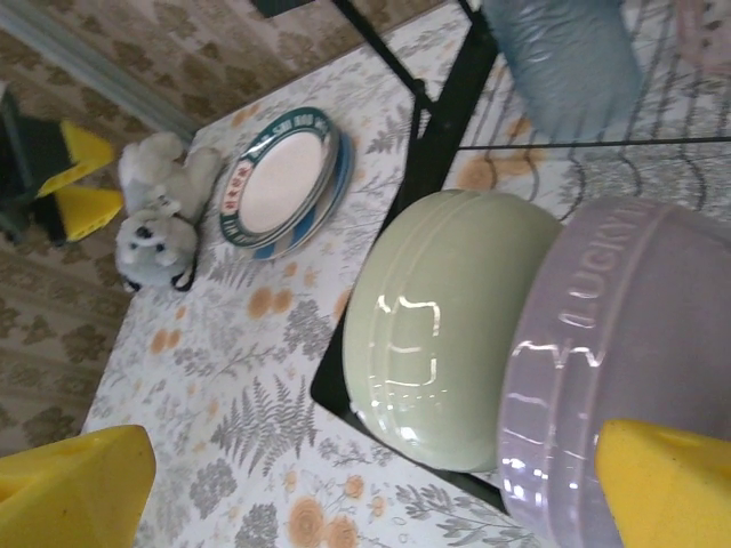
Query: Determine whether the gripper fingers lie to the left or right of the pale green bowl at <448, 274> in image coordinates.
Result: left
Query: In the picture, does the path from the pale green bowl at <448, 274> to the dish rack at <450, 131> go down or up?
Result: up
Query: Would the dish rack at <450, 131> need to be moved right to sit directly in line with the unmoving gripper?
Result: No
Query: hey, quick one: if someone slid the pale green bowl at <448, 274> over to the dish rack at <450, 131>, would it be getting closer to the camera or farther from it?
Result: farther
